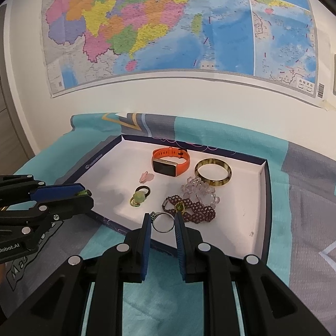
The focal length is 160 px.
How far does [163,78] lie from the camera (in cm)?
31.9

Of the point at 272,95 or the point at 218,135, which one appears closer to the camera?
the point at 272,95

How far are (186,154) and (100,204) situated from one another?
0.550 ft

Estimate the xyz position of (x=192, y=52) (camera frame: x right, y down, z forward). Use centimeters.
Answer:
(5.1, -23.4, 25.5)

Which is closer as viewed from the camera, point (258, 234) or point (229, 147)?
point (258, 234)

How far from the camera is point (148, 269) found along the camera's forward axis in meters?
0.146

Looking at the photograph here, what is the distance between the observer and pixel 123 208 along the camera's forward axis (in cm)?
21.4

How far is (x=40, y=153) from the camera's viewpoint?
0.386 m

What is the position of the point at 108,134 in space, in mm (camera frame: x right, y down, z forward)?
(-174, -100, 435)

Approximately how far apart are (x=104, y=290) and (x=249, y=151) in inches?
12.95

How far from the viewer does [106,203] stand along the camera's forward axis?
22.3 centimetres

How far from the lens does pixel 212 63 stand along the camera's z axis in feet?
0.830

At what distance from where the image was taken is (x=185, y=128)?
0.345m

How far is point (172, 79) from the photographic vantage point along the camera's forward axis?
0.311m

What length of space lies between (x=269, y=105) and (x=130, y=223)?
0.319 meters

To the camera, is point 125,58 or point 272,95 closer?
point 272,95

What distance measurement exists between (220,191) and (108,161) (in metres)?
0.217
